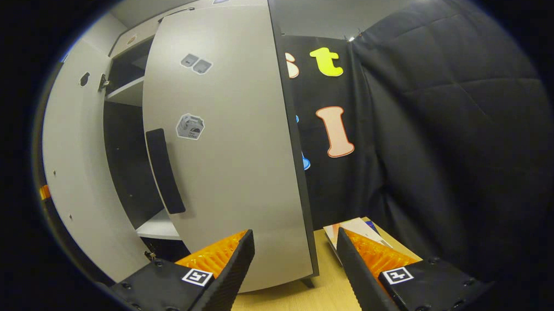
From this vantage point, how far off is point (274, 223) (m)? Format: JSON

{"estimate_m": 0.319}

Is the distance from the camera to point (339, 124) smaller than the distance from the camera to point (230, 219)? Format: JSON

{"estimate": false}

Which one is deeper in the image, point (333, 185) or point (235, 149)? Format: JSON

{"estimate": "point (333, 185)"}

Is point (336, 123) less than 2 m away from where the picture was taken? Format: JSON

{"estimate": true}

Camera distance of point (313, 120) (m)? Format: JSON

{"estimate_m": 0.887}

